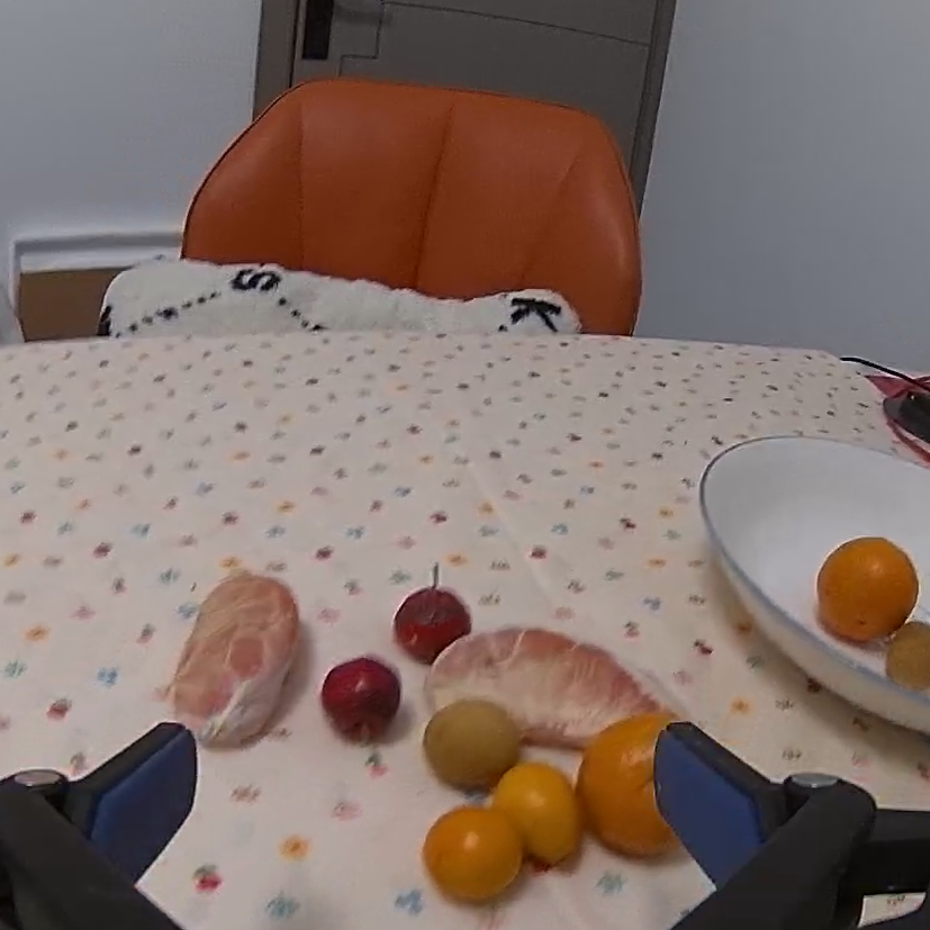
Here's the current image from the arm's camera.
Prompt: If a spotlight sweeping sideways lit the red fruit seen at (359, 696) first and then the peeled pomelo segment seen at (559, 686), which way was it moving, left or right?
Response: right

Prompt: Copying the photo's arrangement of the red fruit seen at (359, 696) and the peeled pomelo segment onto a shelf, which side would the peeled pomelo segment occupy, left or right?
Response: right

